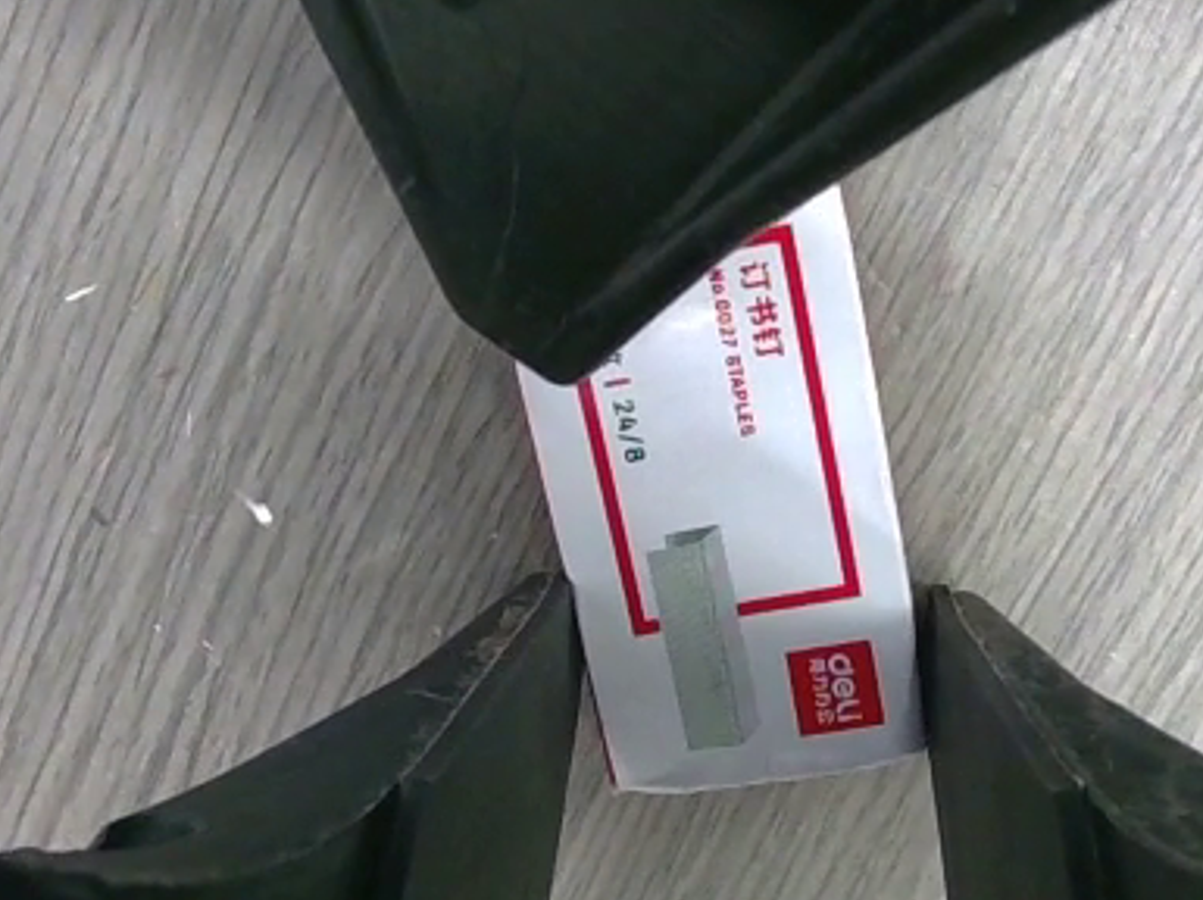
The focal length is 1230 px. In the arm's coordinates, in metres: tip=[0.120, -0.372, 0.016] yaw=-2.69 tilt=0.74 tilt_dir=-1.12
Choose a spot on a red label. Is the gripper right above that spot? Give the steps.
Red label: at (838, 695)
Spot straight below the gripper: (748, 603)
Error right in the image ~ 0.010 m
Error up in the image ~ -0.008 m
Image right, in the arm's axes = (cos(yaw), sin(yaw)) = (cos(-2.69), sin(-2.69)) = (-0.900, -0.436)
Image up, in the arm's axes = (-sin(yaw), cos(yaw)) = (0.436, -0.900)
Move = error right * image right + error up * image up = 0.010 * (-0.900, -0.436) + (-0.008) * (0.436, -0.900) = (-0.012, 0.003) m
Target = tip + move = (0.120, -0.372) + (-0.012, 0.003) = (0.108, -0.369) m
Distance to move = sqrt((-0.012)**2 + 0.003**2) = 0.012 m
Lined up (within 0.02 m)? 0.012 < 0.02, so yes
